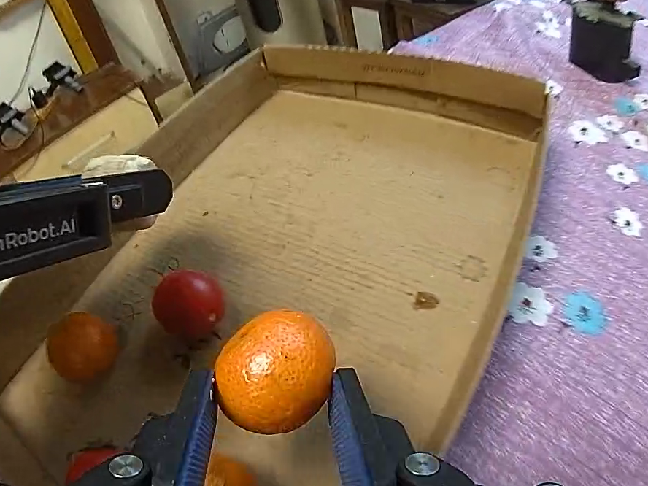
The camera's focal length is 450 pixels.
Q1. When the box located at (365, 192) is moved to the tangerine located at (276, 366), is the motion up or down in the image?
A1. down

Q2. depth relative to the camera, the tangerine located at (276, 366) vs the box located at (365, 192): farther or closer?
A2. closer

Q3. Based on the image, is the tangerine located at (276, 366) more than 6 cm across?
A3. no

